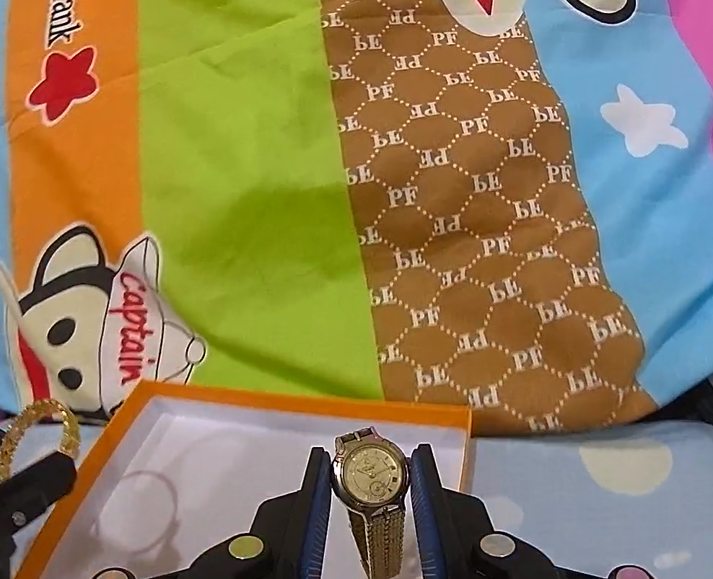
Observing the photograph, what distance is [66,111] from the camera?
0.284 metres

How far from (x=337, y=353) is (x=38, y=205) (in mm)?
269

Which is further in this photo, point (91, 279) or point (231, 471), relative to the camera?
point (91, 279)

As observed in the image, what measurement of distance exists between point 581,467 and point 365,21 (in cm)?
29.6

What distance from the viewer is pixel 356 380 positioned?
0.829ft

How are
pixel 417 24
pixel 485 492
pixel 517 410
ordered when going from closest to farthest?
pixel 485 492 → pixel 517 410 → pixel 417 24

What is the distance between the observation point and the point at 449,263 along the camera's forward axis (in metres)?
0.267

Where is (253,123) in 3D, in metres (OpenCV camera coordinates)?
(-0.066, -0.109, 0.271)

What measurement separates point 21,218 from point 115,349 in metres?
0.143

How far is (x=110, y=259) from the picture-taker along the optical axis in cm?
30.2

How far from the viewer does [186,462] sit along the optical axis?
233mm

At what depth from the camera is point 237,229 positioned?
0.276 m

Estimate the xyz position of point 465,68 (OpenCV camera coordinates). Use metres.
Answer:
(0.069, -0.149, 0.265)

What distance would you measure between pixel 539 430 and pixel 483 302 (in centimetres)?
7.8

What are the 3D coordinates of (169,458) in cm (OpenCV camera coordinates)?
(-11.4, 9.8, 23.8)

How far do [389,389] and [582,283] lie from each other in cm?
12.2

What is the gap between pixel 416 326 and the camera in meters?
0.260

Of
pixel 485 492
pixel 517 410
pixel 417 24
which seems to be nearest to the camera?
pixel 485 492

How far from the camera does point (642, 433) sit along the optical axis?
19.4cm

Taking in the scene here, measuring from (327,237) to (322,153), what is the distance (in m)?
0.052

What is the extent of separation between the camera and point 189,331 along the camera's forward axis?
30.1cm

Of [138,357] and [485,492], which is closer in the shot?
[485,492]
